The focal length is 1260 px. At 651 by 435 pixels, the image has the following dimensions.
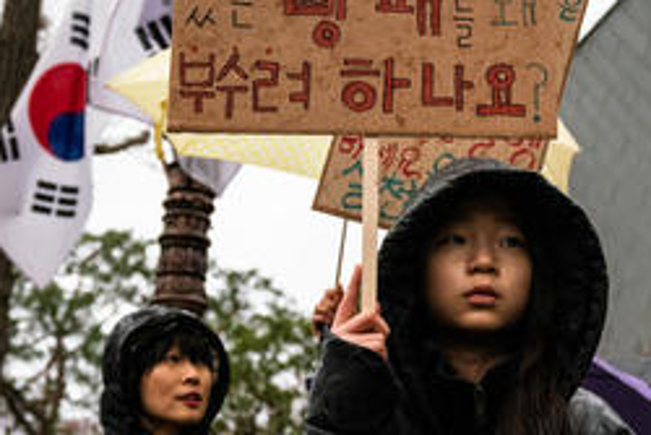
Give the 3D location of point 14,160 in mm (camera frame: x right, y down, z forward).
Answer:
(-1748, -319, 7268)

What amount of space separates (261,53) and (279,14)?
10 centimetres

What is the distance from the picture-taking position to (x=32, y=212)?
7.23 meters

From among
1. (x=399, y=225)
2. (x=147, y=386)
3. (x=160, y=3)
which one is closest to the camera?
(x=399, y=225)

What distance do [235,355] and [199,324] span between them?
18600 mm

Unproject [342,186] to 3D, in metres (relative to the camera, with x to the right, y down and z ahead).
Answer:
(0.06, -0.10, 4.06)

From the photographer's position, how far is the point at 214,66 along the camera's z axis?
2747mm

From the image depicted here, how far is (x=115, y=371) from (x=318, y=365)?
5.06 feet

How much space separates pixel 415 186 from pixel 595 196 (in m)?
31.1

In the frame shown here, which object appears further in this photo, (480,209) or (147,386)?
(147,386)

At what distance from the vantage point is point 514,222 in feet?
8.02

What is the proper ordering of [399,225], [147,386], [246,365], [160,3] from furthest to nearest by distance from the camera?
1. [246,365]
2. [160,3]
3. [147,386]
4. [399,225]

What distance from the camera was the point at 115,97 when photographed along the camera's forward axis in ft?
23.0

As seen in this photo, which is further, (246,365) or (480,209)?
(246,365)

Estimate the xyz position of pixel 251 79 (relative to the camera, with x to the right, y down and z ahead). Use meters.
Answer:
(-0.16, -0.30, 2.74)

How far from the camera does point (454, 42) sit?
274 cm

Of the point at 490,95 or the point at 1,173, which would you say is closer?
the point at 490,95

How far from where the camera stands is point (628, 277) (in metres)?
32.3

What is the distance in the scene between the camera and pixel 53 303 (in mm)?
29335

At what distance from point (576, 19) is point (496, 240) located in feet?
7.51

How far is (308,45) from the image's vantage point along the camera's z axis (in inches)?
108

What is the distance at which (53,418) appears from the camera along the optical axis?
90.3 ft

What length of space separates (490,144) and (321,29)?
6.68 feet
